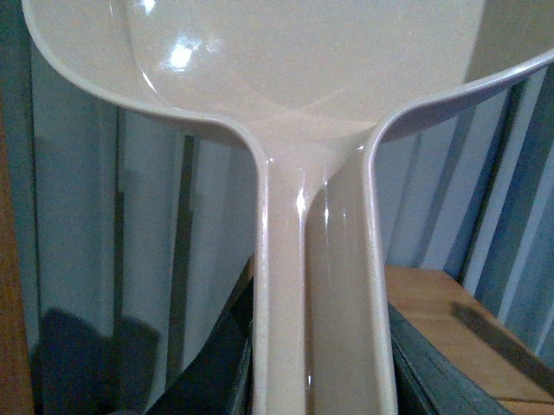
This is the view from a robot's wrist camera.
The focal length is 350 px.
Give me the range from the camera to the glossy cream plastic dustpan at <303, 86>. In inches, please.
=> 6.5 inches
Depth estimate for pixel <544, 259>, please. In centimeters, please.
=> 79.1 centimeters
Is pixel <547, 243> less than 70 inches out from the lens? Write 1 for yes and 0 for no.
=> 1
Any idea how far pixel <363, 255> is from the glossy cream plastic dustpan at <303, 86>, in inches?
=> 4.5 inches
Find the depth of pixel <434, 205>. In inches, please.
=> 32.4 inches
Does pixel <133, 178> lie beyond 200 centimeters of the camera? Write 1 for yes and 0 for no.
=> 0
